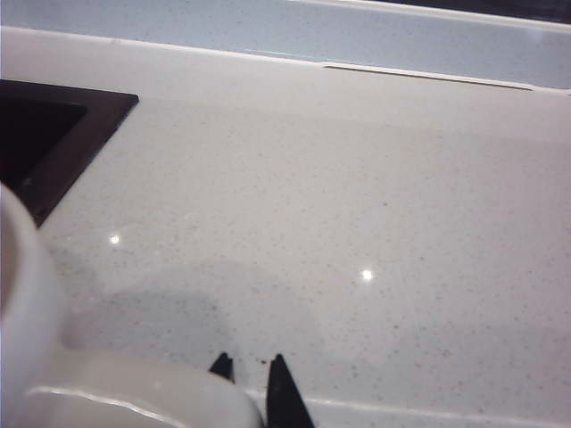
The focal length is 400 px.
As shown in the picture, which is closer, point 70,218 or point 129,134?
point 70,218

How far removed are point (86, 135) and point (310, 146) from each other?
14.1 cm

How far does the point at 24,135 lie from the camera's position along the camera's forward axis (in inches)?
9.78

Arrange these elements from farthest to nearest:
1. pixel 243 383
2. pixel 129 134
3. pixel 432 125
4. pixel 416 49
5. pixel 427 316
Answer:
pixel 416 49 → pixel 432 125 → pixel 129 134 → pixel 427 316 → pixel 243 383

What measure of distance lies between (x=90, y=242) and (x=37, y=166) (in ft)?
0.23

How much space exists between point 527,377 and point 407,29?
0.29 meters

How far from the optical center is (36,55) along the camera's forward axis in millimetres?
337

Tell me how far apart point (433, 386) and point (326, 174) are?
136 millimetres

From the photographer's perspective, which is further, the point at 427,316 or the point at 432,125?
the point at 432,125

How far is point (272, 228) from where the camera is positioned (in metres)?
0.21

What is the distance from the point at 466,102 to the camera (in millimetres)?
349

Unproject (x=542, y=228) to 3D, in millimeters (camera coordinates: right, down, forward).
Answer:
(143, 9, 231)

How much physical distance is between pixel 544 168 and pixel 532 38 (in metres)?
0.14

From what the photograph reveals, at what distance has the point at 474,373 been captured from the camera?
0.523ft

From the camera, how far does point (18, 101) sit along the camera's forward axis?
273 millimetres

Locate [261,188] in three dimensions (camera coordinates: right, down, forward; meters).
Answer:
(-0.017, -0.014, 0.234)

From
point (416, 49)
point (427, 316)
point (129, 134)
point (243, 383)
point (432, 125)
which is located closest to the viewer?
point (243, 383)

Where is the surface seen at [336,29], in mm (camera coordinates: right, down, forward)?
(40, -159, 354)

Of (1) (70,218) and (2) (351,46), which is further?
(2) (351,46)

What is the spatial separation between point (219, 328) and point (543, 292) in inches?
6.03

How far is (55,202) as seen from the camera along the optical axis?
20.7 centimetres

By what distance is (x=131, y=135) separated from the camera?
261 mm

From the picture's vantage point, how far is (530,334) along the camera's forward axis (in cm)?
17.6
